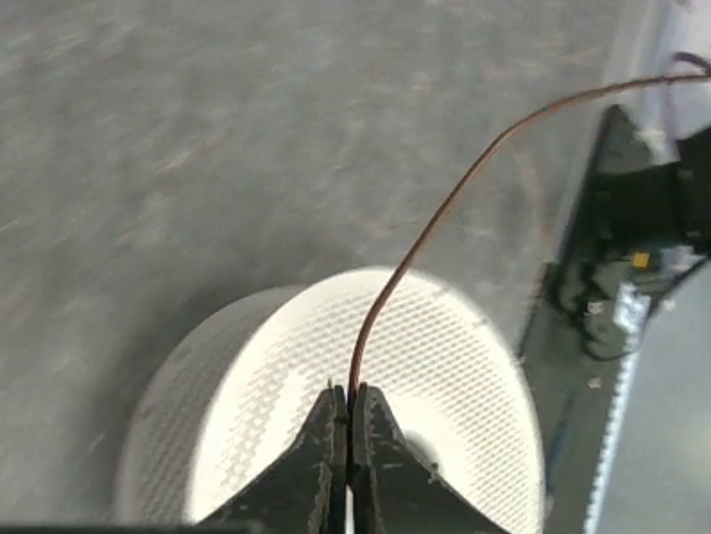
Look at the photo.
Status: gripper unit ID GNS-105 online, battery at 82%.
> Tell me how far into the scene the spot located at (468, 375) sits, measured from the camera. Reply in plain English.
Its depth is about 333 mm.
> Compute the depth of the point at (59, 40) in camera coordinates. Reply in plain English.
Estimated at 301 mm.
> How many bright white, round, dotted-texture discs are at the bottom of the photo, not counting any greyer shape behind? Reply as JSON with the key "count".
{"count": 1}
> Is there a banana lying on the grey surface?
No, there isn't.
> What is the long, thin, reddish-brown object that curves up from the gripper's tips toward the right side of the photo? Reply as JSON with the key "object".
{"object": "wire or cable"}
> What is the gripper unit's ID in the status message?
GNS-105
> I want to know how far the point at (45, 85) is from the camera. Reply in plain English.
I'd estimate 294 mm.
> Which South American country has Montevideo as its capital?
Montevideo is the capital of Uruguay.
